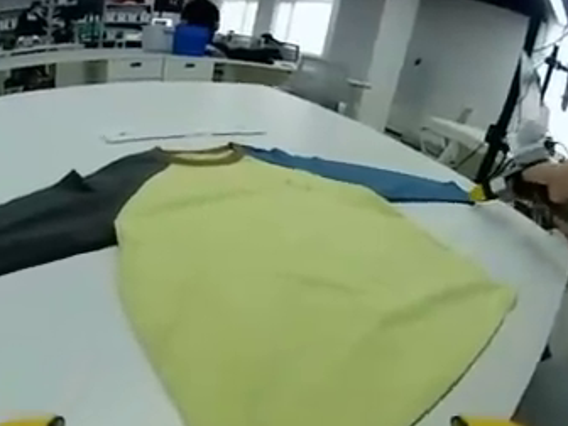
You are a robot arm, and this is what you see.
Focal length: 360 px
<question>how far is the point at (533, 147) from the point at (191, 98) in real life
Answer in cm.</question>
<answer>~74.5 centimeters</answer>
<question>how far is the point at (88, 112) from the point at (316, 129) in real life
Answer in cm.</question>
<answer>~48.7 centimeters</answer>
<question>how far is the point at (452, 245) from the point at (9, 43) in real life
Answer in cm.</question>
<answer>~643.5 centimeters</answer>
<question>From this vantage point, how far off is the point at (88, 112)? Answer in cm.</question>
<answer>~63.0 centimeters</answer>
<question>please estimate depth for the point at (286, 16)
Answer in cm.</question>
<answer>~563.1 centimeters</answer>
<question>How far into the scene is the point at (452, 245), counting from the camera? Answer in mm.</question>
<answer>~421 millimeters</answer>
